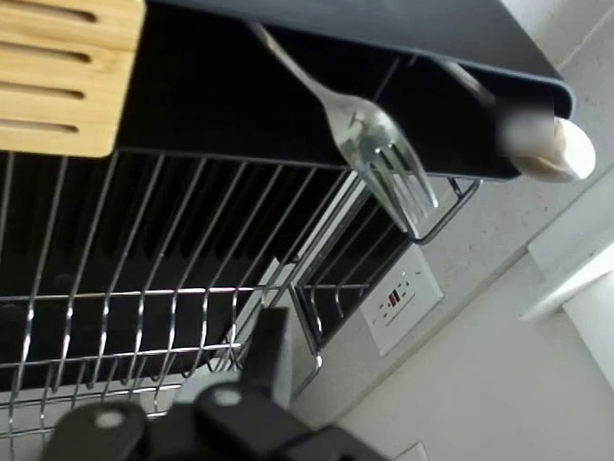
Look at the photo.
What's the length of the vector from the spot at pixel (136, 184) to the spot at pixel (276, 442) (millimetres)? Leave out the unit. 313
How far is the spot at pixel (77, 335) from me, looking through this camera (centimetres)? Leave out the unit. 49.8
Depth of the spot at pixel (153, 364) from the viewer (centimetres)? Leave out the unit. 57.3
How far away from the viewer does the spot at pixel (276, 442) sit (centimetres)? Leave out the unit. 9.7
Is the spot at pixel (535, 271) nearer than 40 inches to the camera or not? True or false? True.
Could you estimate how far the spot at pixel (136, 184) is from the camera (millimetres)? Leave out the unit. 390
